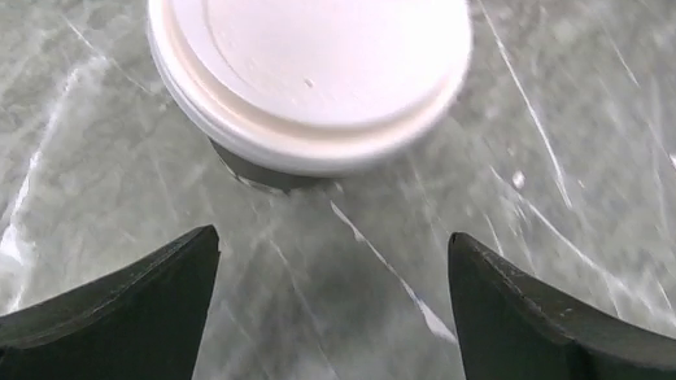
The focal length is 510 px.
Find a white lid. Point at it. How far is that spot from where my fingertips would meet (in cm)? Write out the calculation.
Where the fingertips would meet: at (330, 242), depth ≈ 14.9 cm
White lid: at (310, 23), depth ≈ 12.7 cm
Forward = object depth - fingertip depth = 12.7 - 14.9 = -2.2 cm
Right of the fingertips ≈ -0.4 cm
Down from the fingertips ≈ -5.7 cm
Straight-line distance = sqrt(forward^2 + right^2 + down^2) = sqrt((-2.2)^2 + (-0.4)^2 + (-5.7)^2) = 6.1 cm
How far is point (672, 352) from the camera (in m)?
0.065
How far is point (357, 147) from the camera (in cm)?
12.4
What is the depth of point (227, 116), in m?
0.120
